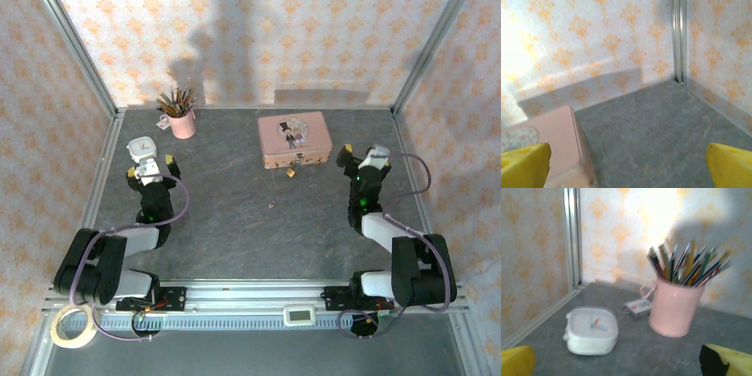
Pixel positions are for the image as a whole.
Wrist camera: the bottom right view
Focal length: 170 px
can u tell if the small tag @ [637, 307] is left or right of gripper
That's right.

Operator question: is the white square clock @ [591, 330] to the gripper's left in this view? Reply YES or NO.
YES

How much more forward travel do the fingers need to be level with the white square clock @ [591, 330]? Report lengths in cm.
The white square clock @ [591, 330]: 17.1 centimeters.

